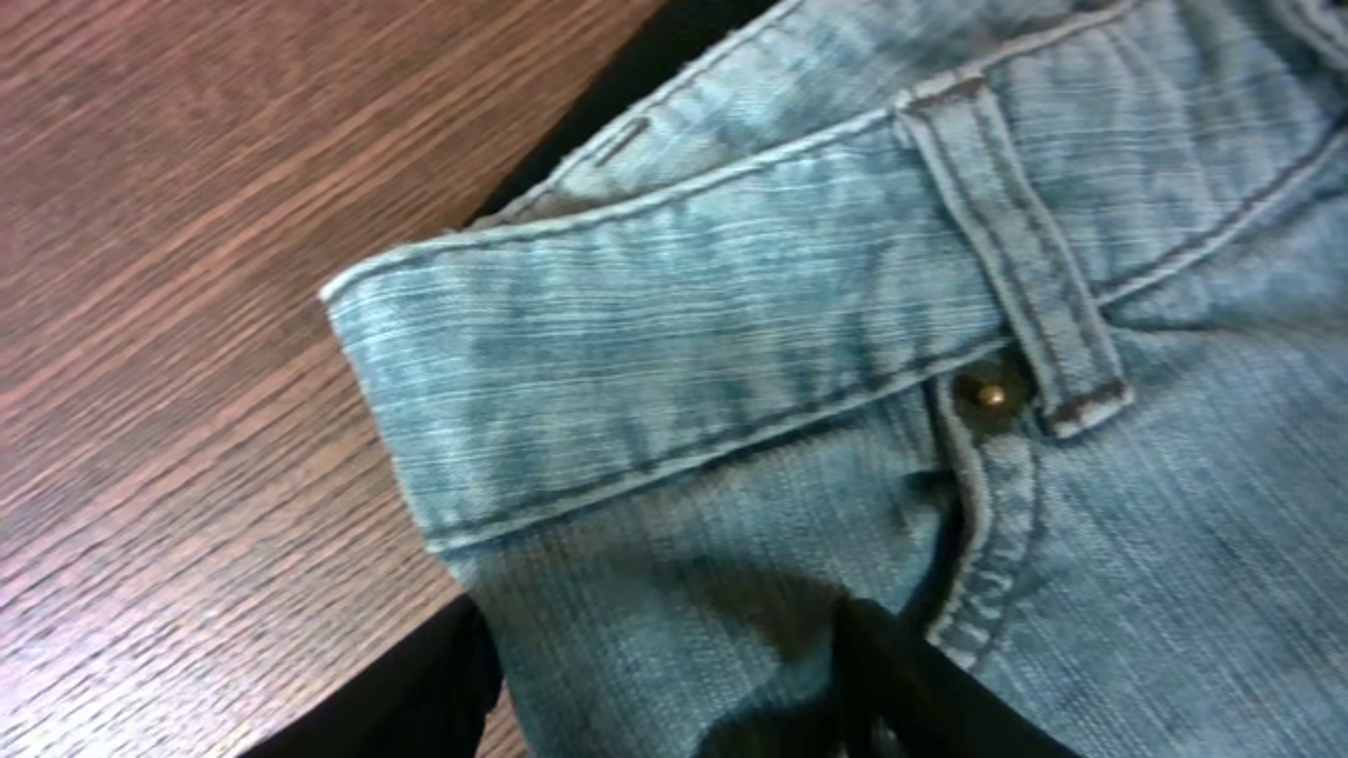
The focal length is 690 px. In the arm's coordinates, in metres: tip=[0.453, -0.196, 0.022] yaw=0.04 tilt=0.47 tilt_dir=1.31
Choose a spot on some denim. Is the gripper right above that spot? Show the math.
Denim: pixel (938, 192)
Going straight down, the gripper lands at: (666, 627)
Gap right in the image ≈ 0.037 m
Gap up in the image ≈ 0.062 m
Image right, in the arm's axes = (cos(yaw), sin(yaw)) = (cos(0.04), sin(0.04)) = (0.999, 0.040)
Image up, in the arm's axes = (-sin(yaw), cos(yaw)) = (-0.040, 0.999)
Move = gap right · image right + gap up · image up = 0.037 · (0.999, 0.040) + 0.062 · (-0.040, 0.999) = (0.034, 0.063) m
Target = tip + move = (0.453, -0.196) + (0.034, 0.063) = (0.487, -0.133) m
Distance to move = √(0.034² + 0.063²) = 0.072 m
Lined up (within 0.02 m)? 0.072 ≥ 0.02, so no
